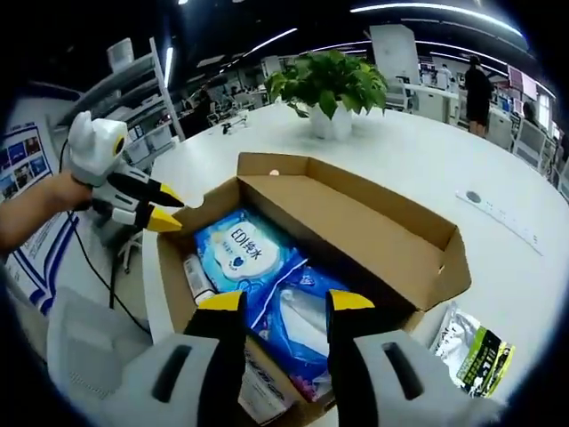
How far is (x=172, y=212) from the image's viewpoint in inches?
17.08

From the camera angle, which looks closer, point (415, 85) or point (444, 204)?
point (444, 204)

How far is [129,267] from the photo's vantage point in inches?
54.19

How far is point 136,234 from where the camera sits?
1.576 metres

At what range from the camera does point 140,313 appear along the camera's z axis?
38.52 inches

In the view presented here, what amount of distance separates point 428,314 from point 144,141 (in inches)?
97.02

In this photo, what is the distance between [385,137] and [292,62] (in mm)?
365

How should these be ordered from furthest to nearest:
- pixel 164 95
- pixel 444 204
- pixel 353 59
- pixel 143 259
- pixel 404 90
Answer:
pixel 404 90 > pixel 164 95 > pixel 353 59 > pixel 143 259 > pixel 444 204

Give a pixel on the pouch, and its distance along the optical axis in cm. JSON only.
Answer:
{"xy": [302, 316], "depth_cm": 15.2}

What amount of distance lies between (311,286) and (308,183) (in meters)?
0.199

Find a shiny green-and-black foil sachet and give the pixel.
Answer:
[476,351]

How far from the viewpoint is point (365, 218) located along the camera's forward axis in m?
0.232

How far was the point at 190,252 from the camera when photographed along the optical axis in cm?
27.0

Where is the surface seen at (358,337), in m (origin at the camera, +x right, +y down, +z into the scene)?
(0.029, 0.051, 0.058)

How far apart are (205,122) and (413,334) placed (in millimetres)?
3007

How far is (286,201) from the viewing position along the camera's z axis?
22.1cm

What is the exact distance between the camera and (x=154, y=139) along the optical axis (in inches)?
64.44

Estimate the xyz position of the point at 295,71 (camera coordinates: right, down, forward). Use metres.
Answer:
(0.030, -0.395, 0.427)

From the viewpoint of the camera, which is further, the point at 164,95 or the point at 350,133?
the point at 164,95
